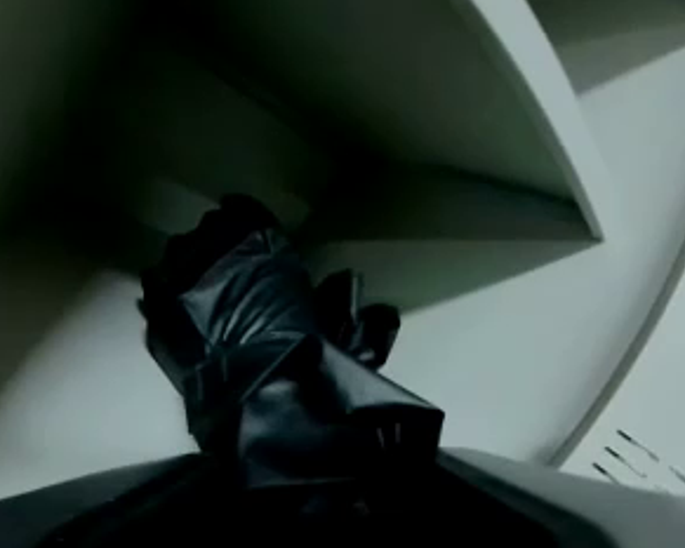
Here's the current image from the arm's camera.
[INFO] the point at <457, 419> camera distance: 221 millimeters.
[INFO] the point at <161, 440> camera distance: 131 millimeters.
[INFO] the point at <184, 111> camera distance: 342 millimeters.
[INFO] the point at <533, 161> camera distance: 189 millimeters.
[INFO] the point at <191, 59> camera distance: 320 millimeters.
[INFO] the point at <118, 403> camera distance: 134 millimeters.
